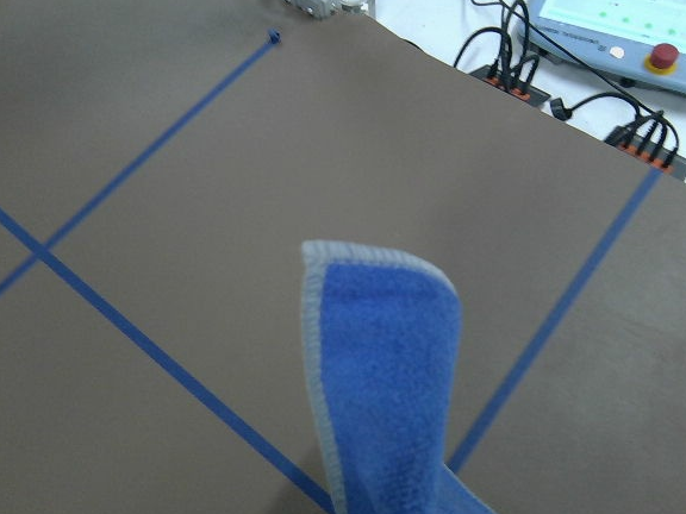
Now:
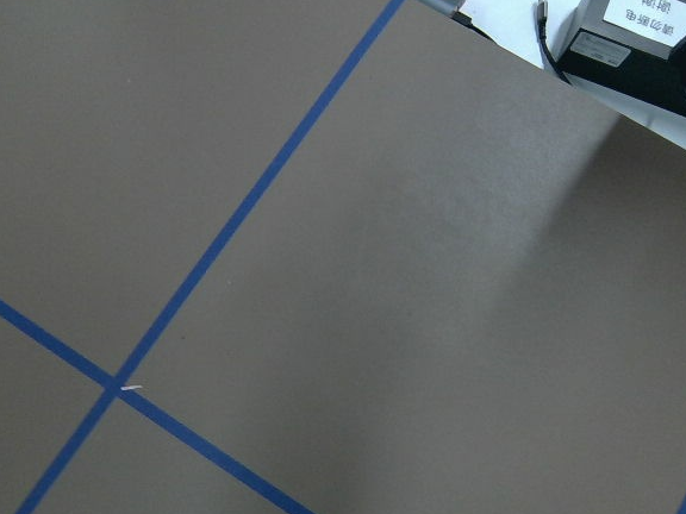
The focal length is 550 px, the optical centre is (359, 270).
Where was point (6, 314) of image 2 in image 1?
[268, 456]
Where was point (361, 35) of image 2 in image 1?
[619, 203]
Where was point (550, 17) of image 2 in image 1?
out of view
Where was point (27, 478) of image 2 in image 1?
out of view
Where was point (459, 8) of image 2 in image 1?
[684, 183]
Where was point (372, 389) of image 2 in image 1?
out of view
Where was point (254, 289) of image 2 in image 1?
[530, 454]
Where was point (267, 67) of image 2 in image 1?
[528, 228]
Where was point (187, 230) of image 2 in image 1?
[456, 382]
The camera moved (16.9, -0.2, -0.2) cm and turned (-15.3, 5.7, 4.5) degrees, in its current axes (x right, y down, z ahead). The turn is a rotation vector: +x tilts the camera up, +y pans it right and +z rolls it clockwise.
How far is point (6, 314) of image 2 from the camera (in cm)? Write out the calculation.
Match in image 1: (268, 456)
Lens distortion: small
With the camera's turn undone = (268, 456) rotated by (15.3, -5.7, -4.5) degrees = (226, 313)
Disparity in x = 226 − 6 = 220 px
Pixels from centre = 226 − 359 = -133 px
Depth = (focal length × move right − pixels from centre × move ahead) ÷ disparity = (550 × 16.9 − (-133) × (-0.2)) ÷ 220 = (9295 − 26.6) ÷ 220 = 9268.4 ÷ 220 = 42.1 cm
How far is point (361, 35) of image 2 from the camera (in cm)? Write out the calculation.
Match in image 1: (619, 203)
Lens distortion: small
With the camera's turn undone = (619, 203) rotated by (15.3, -5.7, -4.5) degrees = (559, 32)
Disparity in x = 559 − 361 = 198 px
Pixels from centre = 559 − 359 = 200 px
Depth = (focal length × move right − pixels from centre × move ahead) ÷ disparity = (550 × 16.9 − 200 × (-0.2)) ÷ 198 = (9295 − (-40)) ÷ 198 = 9335 ÷ 198 = 47.1 cm
